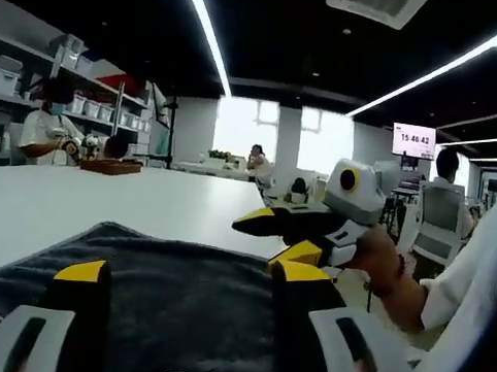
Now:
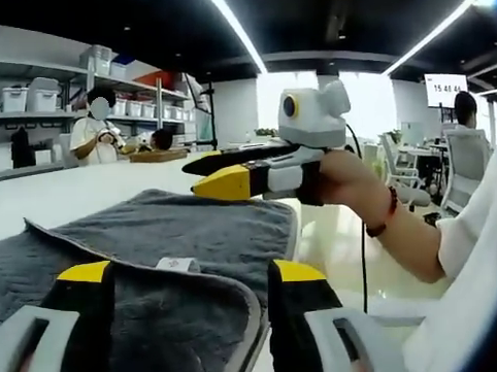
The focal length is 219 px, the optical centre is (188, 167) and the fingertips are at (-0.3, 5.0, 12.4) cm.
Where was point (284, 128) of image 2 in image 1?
[336, 198]
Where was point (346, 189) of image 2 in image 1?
[371, 257]
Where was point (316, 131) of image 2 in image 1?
[368, 209]
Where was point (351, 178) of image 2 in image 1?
[376, 248]
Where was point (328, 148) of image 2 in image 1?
[372, 225]
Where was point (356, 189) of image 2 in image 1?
[378, 257]
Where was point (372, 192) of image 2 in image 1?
[389, 259]
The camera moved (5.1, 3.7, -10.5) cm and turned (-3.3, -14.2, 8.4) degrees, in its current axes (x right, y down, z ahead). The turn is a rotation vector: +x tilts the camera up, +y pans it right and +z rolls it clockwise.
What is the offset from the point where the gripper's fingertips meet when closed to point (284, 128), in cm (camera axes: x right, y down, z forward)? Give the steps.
In image 1: (336, 198)
Lens distortion: too large to triangulate
Estimated depth ≈ 24.0 cm
Right of the camera ≈ 11.4 cm
Down from the camera ≈ -4.7 cm
From the fingertips = (right, down, depth) - fingertips = (11.4, -4.7, 24.0) - (-0.3, 5.0, 12.4) = (11.7, -9.7, 11.6) cm
Between the fingers? no
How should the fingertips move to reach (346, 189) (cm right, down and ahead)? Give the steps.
In image 1: (371, 257)
Lens distortion: too large to triangulate
Estimated depth ≈ 19.4 cm
Right of the camera ≈ 17.5 cm
Down from the camera ≈ 2.4 cm
From the fingertips = (right, down, depth) - fingertips = (17.5, 2.4, 19.4) - (-0.3, 5.0, 12.4) = (17.8, -2.6, 7.0) cm
Between the fingers? no
